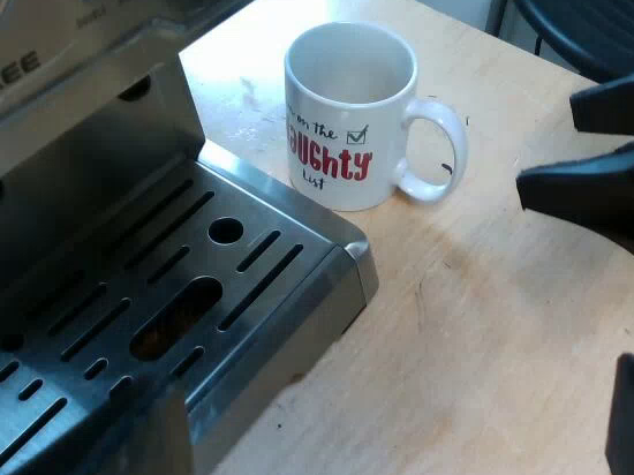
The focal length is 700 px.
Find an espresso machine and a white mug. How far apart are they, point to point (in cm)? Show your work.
Espresso machine: pixel (175, 285), depth ≈ 35.8 cm
White mug: pixel (339, 137), depth ≈ 41.3 cm
Offset across the image ≈ 11.7 cm
Depth offset = 41.3 - 35.8 = 5.5 cm
Distance = √(offset across the image² + depth offset²) = √(11.7² + 5.5²) = 12.9 cm
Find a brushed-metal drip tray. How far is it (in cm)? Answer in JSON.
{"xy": [198, 283], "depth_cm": 36.2}
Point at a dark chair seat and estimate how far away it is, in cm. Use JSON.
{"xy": [616, 20], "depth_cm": 94.9}
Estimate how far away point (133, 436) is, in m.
0.094
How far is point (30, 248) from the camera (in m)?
0.343
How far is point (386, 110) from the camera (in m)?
0.399
